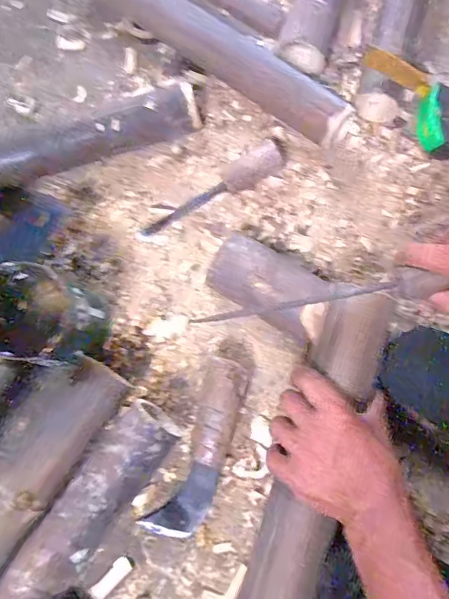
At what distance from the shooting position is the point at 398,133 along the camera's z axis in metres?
0.581

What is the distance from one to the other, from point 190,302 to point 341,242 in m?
0.206

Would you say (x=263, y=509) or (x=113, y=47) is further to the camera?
(x=113, y=47)

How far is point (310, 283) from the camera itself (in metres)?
0.513

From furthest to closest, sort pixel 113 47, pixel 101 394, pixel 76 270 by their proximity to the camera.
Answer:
pixel 113 47 > pixel 76 270 > pixel 101 394

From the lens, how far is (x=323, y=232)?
583mm

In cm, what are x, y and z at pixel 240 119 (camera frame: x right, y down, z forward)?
(2.4, -24.9, 62.1)

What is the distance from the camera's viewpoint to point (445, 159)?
56.1 centimetres

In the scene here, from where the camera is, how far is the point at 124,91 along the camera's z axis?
654 mm

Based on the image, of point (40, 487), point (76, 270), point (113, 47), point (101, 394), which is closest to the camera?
point (40, 487)

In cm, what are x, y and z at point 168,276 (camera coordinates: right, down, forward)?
(-6.8, -3.2, 59.6)

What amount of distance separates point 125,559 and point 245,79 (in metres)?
0.586

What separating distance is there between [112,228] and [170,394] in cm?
22.4

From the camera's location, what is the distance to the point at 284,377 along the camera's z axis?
0.552 meters

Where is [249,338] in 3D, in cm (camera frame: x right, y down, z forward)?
(3.3, 4.5, 56.9)

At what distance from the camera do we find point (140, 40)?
660mm

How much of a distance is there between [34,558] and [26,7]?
730mm

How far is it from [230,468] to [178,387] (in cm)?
10.7

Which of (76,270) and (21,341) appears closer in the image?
(21,341)

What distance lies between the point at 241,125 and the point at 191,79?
0.099 m

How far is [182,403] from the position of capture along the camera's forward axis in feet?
1.841

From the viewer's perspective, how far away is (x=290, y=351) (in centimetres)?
55.5
